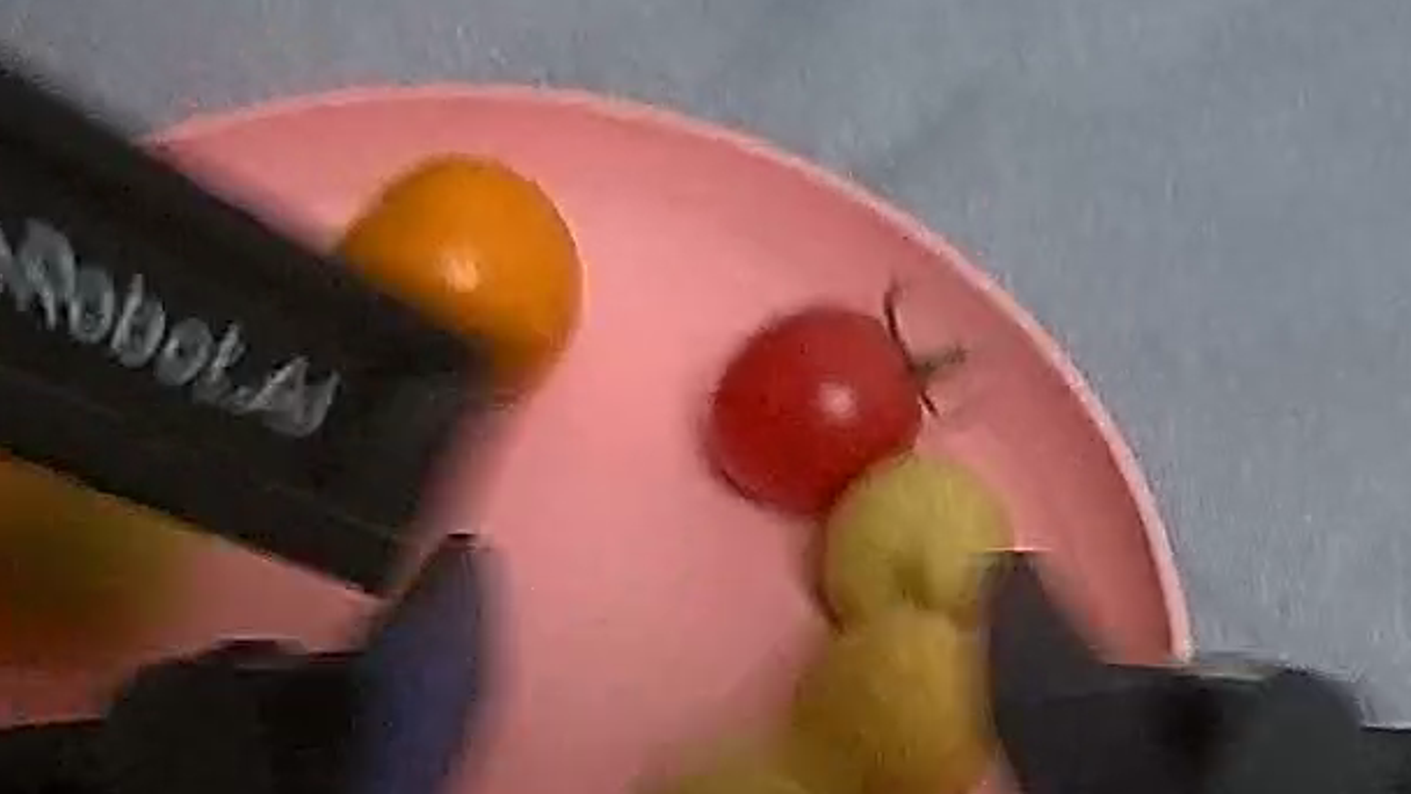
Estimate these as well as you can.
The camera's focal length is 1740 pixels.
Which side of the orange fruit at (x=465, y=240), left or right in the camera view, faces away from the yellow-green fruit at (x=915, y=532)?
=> left
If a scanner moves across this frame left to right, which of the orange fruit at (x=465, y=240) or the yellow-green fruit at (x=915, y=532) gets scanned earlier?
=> the orange fruit
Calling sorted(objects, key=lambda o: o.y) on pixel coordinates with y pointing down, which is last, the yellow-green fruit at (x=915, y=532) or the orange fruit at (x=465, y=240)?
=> the yellow-green fruit
